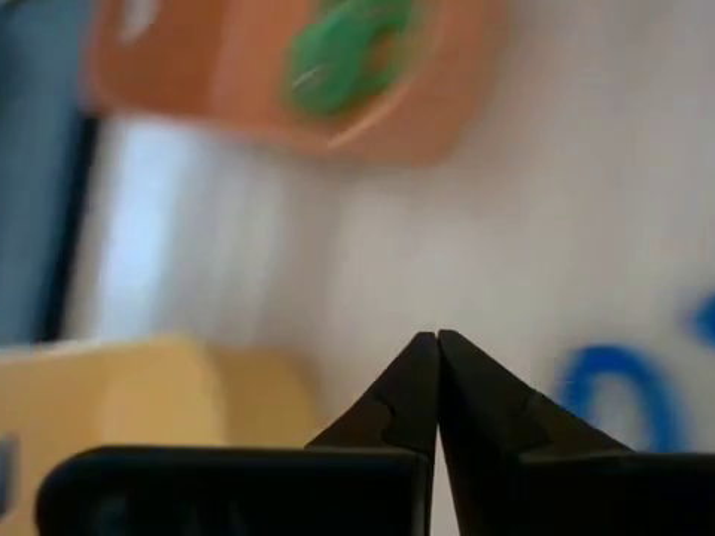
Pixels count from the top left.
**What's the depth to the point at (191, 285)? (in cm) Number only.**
32.0

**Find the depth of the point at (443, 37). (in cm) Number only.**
17.3

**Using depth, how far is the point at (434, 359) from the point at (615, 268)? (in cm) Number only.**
13.6

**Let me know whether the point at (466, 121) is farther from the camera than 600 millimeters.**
no

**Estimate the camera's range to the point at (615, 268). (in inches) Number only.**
7.4

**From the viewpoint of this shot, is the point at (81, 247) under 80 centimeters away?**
yes

